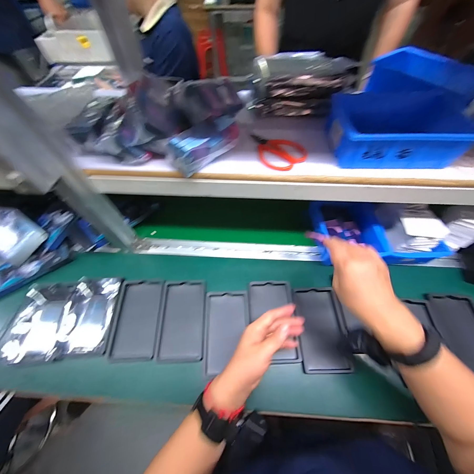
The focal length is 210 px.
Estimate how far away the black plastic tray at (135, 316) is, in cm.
43.8
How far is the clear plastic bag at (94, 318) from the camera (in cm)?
43.8
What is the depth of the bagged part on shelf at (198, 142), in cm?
34.4
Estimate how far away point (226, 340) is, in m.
0.418
